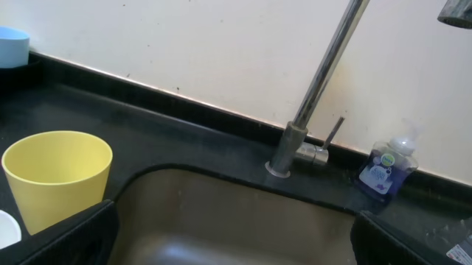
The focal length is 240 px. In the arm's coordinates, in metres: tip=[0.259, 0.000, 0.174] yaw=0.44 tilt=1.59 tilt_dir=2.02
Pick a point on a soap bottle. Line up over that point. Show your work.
Soap bottle: pixel (387, 165)
Where the gripper would land: below the image
Gap right in the image: about 0.298 m
Gap up in the image: about 0.285 m
Image right, in the arm's axes = (cos(yaw), sin(yaw)) = (cos(0.44), sin(0.44)) = (0.905, 0.426)
Image up, in the arm's axes = (-sin(yaw), cos(yaw)) = (-0.426, 0.905)
Move = gap right * image right + gap up * image up = 0.298 * (0.905, 0.426) + 0.285 * (-0.426, 0.905) = (0.148, 0.385) m
Goal = tip + move = (0.259, 0.000) + (0.148, 0.385) = (0.407, 0.385) m
Distance to move = sqrt(0.148^2 + 0.385^2) = 0.412 m
Lined up already (within 0.02 m)? 0.412 >= 0.02, so no
